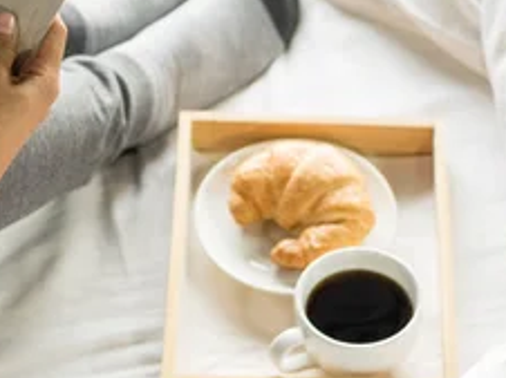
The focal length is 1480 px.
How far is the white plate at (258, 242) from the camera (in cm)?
110.1
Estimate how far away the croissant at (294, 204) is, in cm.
107.7
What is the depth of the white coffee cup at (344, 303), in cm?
97.4
